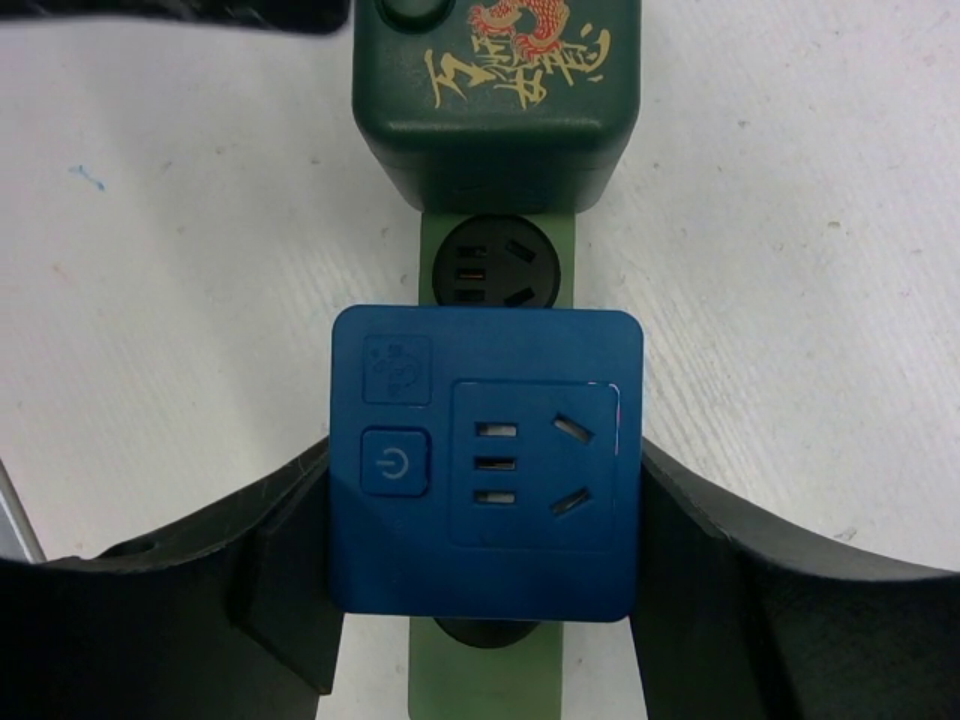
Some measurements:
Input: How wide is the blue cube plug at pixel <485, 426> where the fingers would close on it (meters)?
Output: 0.058 meters
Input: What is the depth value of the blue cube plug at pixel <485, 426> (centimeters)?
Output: 11.1 centimeters
